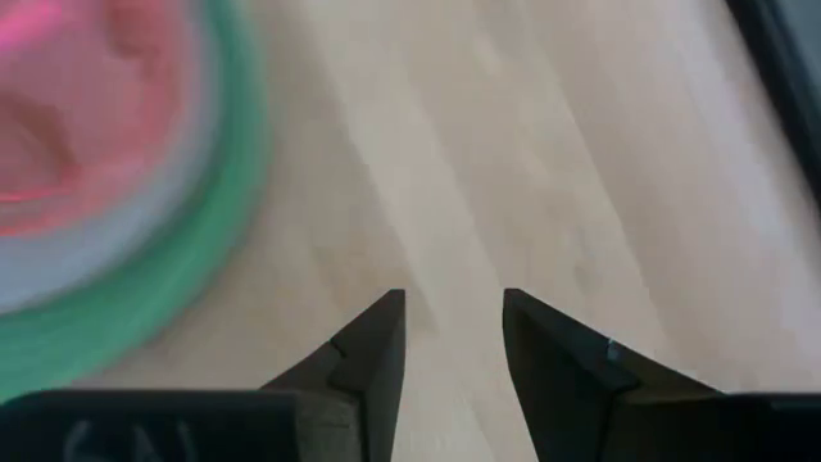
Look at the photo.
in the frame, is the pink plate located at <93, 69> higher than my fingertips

Yes.

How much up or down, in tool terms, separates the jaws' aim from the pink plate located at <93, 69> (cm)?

Shift 6.0 cm up to line up.

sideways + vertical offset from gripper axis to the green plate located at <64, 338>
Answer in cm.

It's 14.6 cm left and 3.9 cm down in the gripper's frame.

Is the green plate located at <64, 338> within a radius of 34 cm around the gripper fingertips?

yes

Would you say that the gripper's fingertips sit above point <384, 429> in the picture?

Yes.

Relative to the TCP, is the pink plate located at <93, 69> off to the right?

no

